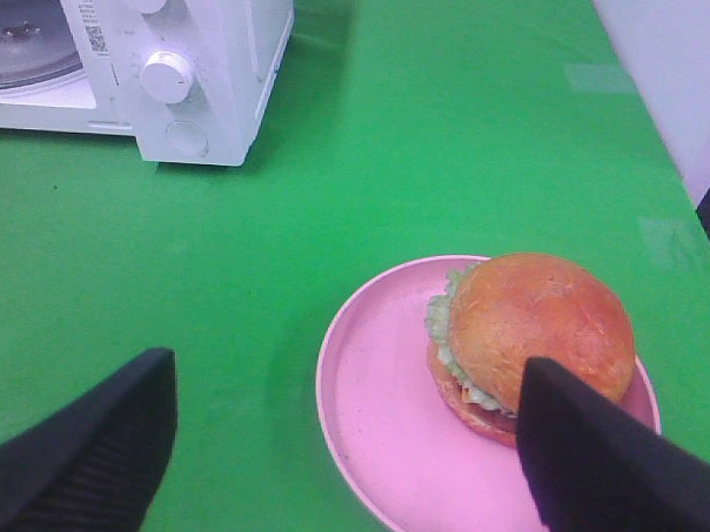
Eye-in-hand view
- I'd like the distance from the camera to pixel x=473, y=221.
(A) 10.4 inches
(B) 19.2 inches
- B
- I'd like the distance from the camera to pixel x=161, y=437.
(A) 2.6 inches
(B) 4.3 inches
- B
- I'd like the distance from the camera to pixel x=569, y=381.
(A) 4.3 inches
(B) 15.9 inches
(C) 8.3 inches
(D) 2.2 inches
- A
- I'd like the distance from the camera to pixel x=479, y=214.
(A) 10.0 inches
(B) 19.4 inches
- B
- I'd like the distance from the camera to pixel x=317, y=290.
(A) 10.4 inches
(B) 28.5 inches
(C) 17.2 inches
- C
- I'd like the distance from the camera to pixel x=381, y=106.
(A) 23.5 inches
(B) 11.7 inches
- A
